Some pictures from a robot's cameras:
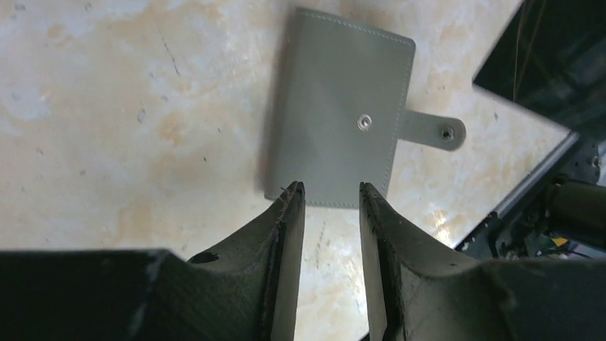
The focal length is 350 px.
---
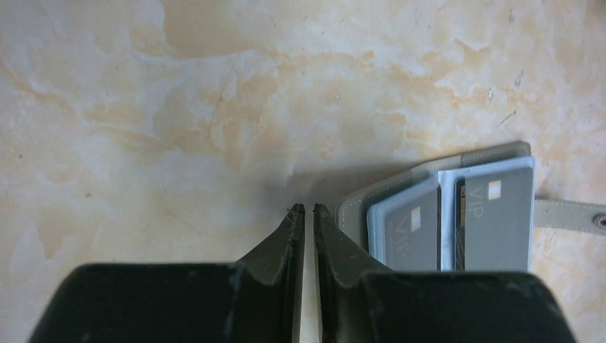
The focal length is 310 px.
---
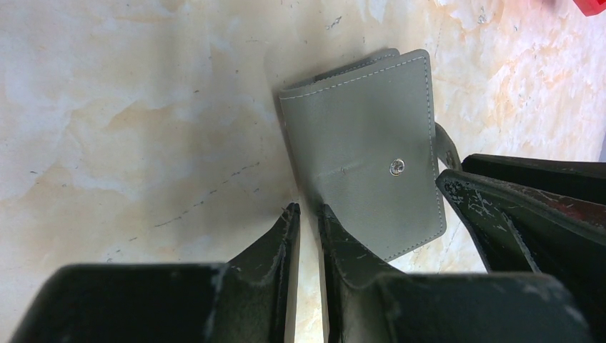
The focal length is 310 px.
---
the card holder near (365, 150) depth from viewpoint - 146 millimetres
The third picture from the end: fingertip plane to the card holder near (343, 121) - 57 millimetres
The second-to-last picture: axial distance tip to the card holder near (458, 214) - 14 millimetres
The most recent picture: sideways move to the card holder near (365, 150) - 27 millimetres to the right
